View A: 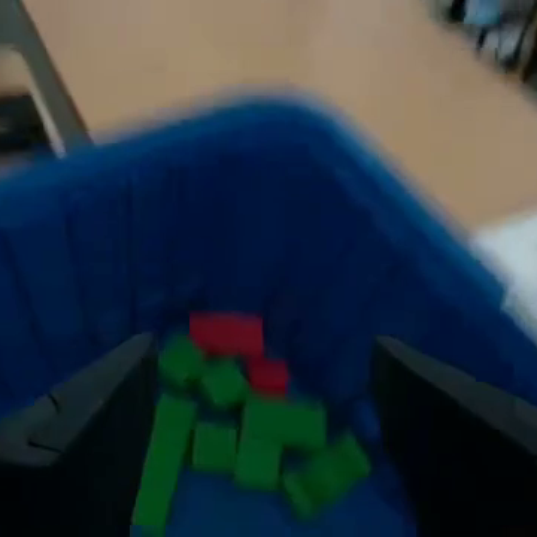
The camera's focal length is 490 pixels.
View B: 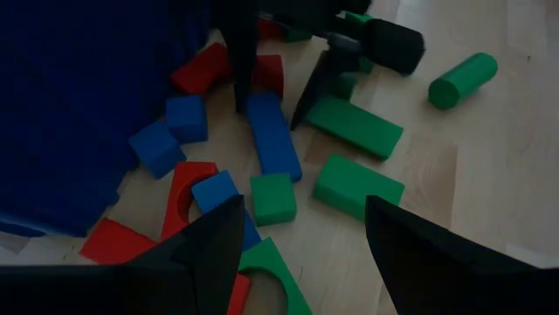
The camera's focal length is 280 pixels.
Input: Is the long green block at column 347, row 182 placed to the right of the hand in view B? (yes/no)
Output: yes
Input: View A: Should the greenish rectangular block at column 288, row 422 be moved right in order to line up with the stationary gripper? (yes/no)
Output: no
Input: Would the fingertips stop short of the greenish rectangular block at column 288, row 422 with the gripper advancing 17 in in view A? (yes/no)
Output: no
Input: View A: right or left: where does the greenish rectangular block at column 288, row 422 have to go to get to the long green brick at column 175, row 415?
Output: left
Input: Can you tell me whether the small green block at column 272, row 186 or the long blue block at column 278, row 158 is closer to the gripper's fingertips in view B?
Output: small green block
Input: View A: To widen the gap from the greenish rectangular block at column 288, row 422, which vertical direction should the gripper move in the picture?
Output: up
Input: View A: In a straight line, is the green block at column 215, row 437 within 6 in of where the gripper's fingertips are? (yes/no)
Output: no
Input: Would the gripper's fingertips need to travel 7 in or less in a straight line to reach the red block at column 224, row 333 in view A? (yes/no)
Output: no
